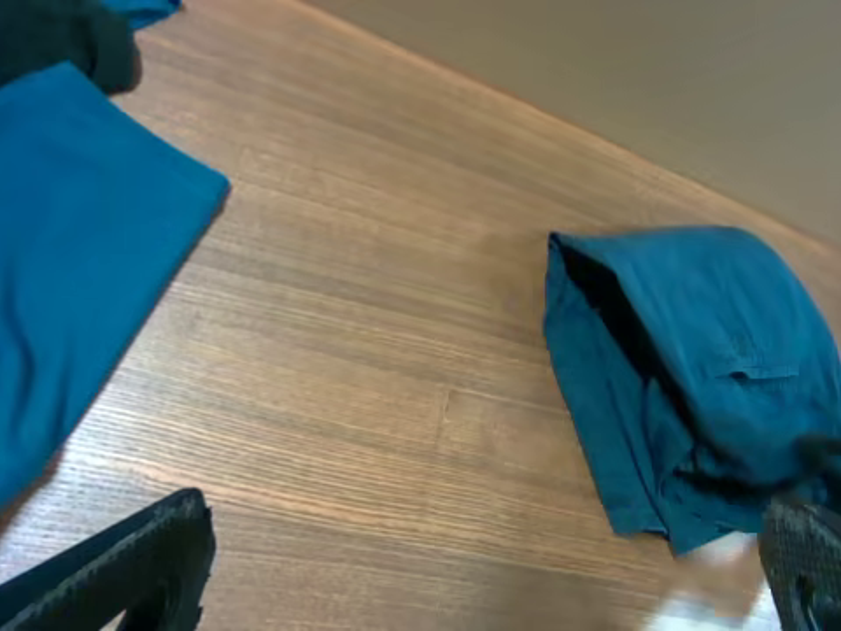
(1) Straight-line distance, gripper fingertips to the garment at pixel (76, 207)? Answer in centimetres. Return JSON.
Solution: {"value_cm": 34}
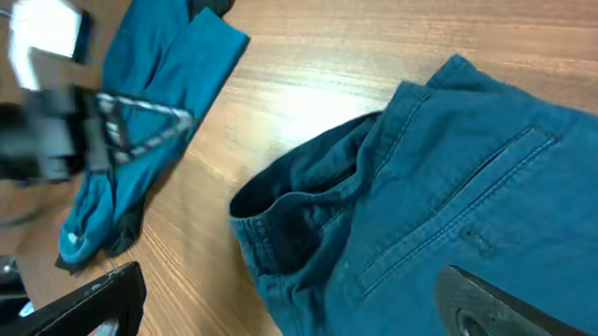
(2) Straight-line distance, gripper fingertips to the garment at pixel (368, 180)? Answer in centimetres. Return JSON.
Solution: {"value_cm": 16}
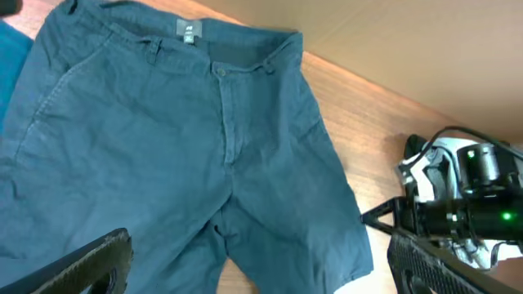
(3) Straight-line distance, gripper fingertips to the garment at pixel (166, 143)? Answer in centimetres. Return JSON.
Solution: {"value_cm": 33}
